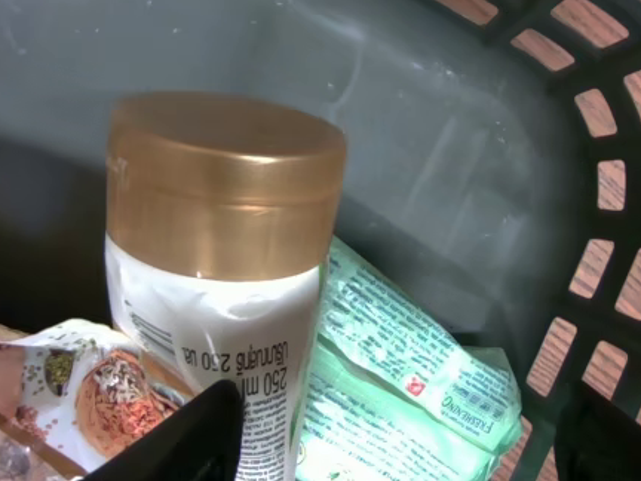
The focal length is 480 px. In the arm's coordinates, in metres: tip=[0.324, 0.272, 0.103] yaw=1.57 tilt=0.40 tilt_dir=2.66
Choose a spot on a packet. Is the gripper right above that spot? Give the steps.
Packet: pixel (36, 403)
Where the gripper would land: (353, 325)
Error right in the image ≈ -0.080 m
Error up in the image ≈ -0.010 m
Image right, in the arm's axes = (cos(yaw), sin(yaw)) = (cos(1.57), sin(1.57)) = (0.001, 1.000)
Image up, in the arm's axes = (-sin(yaw), cos(yaw)) = (-1.000, 0.001)
Move = error right * image right + error up * image up = -0.080 * (0.001, 1.000) + (-0.010) * (-1.000, 0.001) = (0.010, -0.080) m
Goal = tip + move = (0.324, 0.272) + (0.010, -0.080) = (0.334, 0.192) m
Length of the move = sqrt(0.010^2 + (-0.080)^2) = 0.081 m
Lined up (within 0.02 m)? 0.081 >= 0.02, so no
